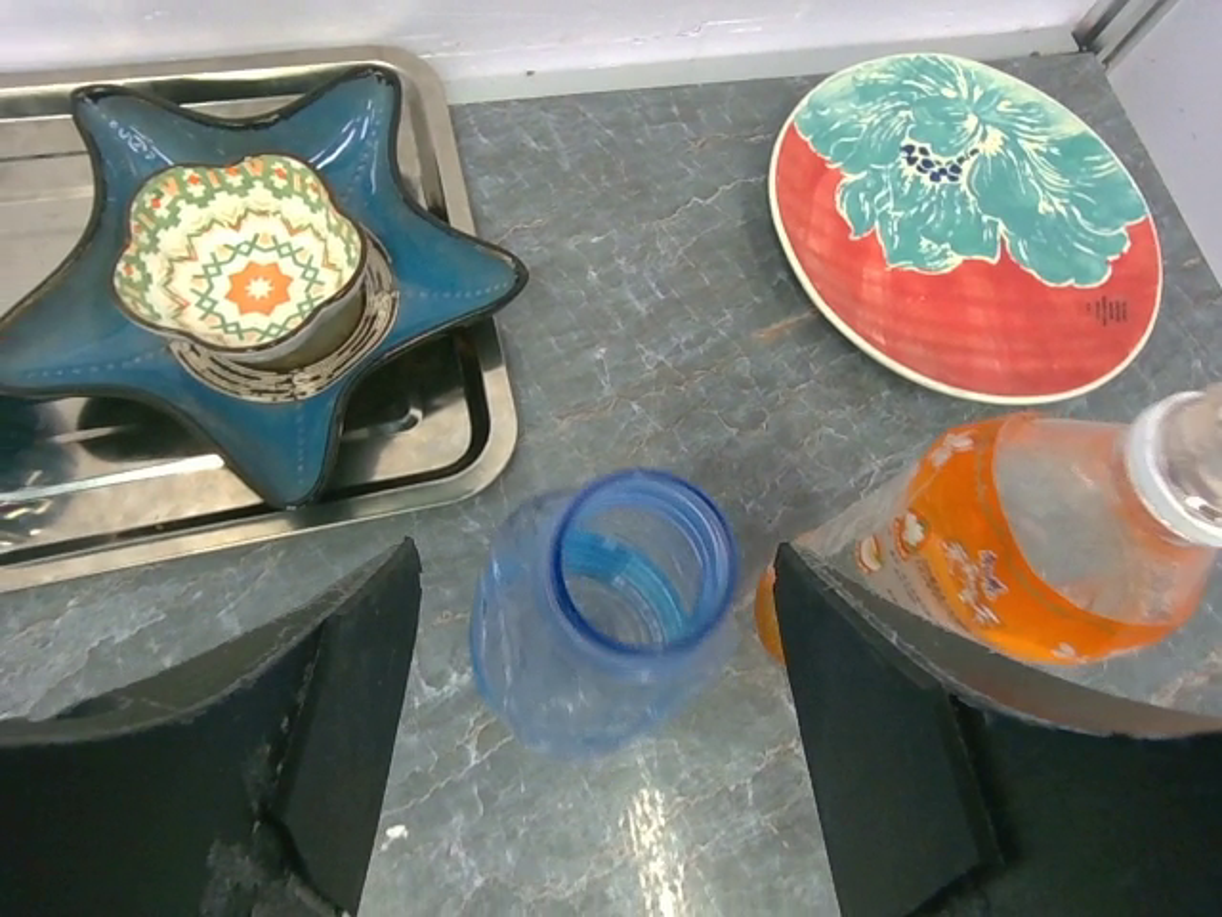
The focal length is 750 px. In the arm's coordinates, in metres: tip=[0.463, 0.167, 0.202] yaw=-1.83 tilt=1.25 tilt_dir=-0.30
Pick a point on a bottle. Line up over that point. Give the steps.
Bottle: at (1054, 539)
Spot straight below the gripper: (559, 666)
Gap right in the picture ≈ 0.099 m
Gap up in the picture ≈ 0.006 m
Picture right, in the arm's axes = (cos(yaw), sin(yaw)) = (cos(-1.83), sin(-1.83)) = (-0.256, -0.967)
Picture up, in the arm's axes = (-sin(yaw), cos(yaw)) = (0.967, -0.256)
Move = gap right × picture right + gap up × picture up = 0.099 × (-0.256, -0.967) + 0.006 × (0.967, -0.256) = (-0.020, -0.097) m
New position = tip + move = (0.463, 0.167) + (-0.020, -0.097) = (0.443, 0.070) m
Distance to move = √((-0.020)² + (-0.097)²) = 0.099 m
Lined up already (within 0.02 m)? 0.099 ≥ 0.02, so no
